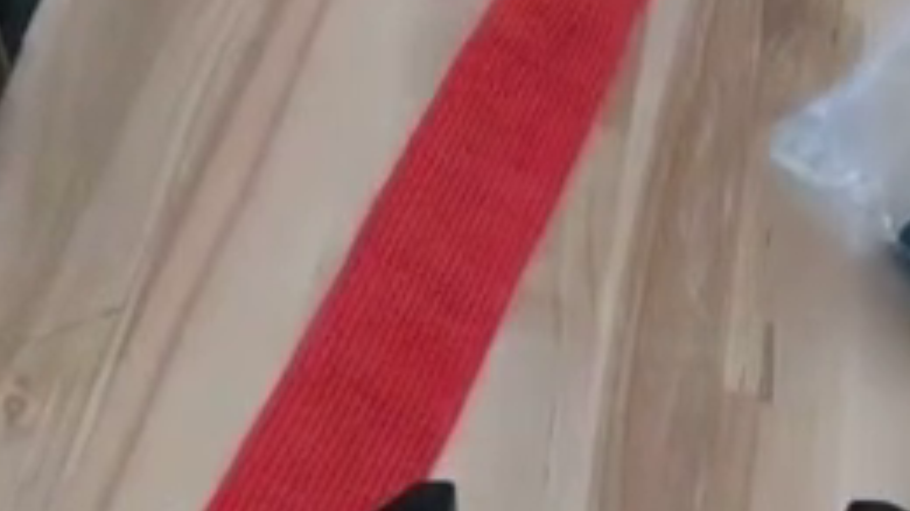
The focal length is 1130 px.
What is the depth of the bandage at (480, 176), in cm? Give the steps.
Physical size ≈ 4.9 cm
Endpoints: (410, 140), (550, 213)
Size in pixels = √((550 − 410)² + (213 − 140)²) = 158 px
Distance from the camera = focal length × physical size ÷ size in pixels = 1130 × 4.9 ÷ 158 = 35.0 cm
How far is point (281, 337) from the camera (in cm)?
31.9
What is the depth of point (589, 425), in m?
0.341
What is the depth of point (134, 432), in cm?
29.7
